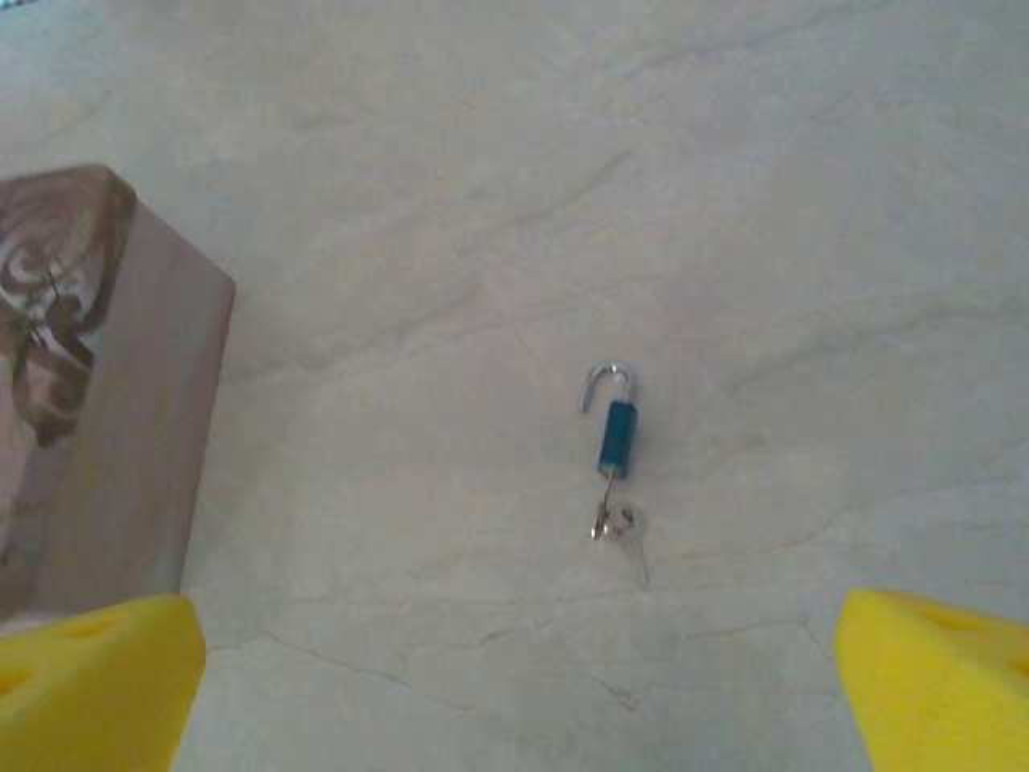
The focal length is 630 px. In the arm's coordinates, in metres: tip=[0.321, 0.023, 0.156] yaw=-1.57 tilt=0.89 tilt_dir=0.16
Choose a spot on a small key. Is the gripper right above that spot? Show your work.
Small key: pixel (627, 529)
Going straight down, the gripper lands at: (599, 648)
Error right in the image ≈ 0.013 m
Error up in the image ≈ 0.041 m
Image right, in the arm's axes = (cos(yaw), sin(yaw)) = (cos(-1.57), sin(-1.57)) = (0.001, -1.000)
Image up, in the arm's axes = (-sin(yaw), cos(yaw)) = (1.000, 0.001)
Move = error right × image right + error up × image up = 0.013 × (0.001, -1.000) + 0.041 × (1.000, 0.001) = (0.041, -0.013) m
New position = tip + move = (0.321, 0.023) + (0.041, -0.013) = (0.362, 0.010) m
Distance to move = √(0.041² + (-0.013)²) = 0.043 m
Lined up (within 0.02 m)? 0.043 ≥ 0.02, so no
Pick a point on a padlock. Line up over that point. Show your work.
Padlock: pixel (619, 431)
Going straight down, the gripper lands at: (599, 648)
Error right in the image ≈ 0.014 m
Error up in the image ≈ 0.073 m
Image right, in the arm's axes = (cos(yaw), sin(yaw)) = (cos(-1.57), sin(-1.57)) = (0.001, -1.000)
Image up, in the arm's axes = (-sin(yaw), cos(yaw)) = (1.000, 0.001)
Move = error right × image right + error up × image up = 0.014 × (0.001, -1.000) + 0.073 × (1.000, 0.001) = (0.073, -0.014) m
New position = tip + move = (0.321, 0.023) + (0.073, -0.014) = (0.394, 0.009) m
Distance to move = √(0.073² + (-0.014)²) = 0.074 m
Lined up before the move (within 0.02 m)? 0.074 ≥ 0.02, so no
